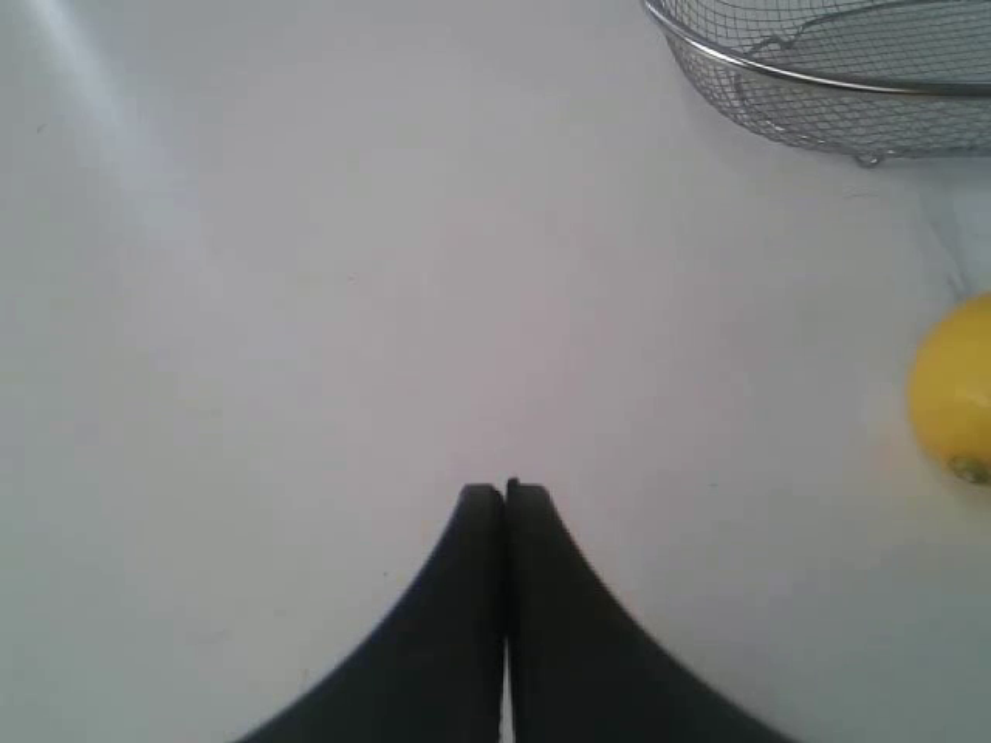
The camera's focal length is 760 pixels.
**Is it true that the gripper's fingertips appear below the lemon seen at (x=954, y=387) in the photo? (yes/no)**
Yes.

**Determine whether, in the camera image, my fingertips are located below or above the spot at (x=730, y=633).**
The fingertips appear above the spot at (x=730, y=633) in the camera image.

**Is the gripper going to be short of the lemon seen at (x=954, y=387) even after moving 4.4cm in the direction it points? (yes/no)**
yes

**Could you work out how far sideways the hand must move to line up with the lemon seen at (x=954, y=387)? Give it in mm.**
Estimate: 121mm right.

